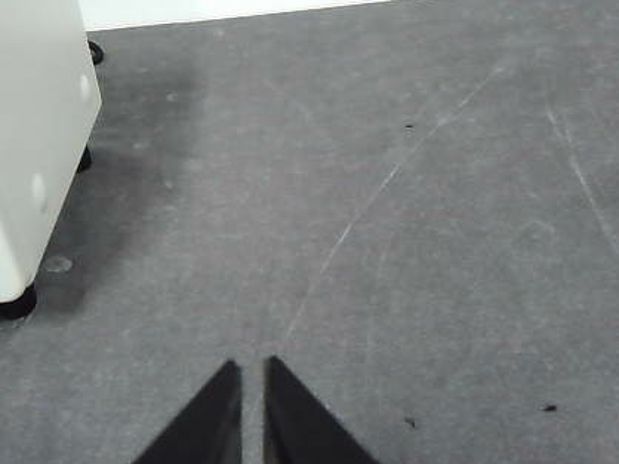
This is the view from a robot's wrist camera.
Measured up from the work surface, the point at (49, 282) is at 0 cm.
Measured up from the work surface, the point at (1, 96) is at 11 cm.
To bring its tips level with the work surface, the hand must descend 12 cm.
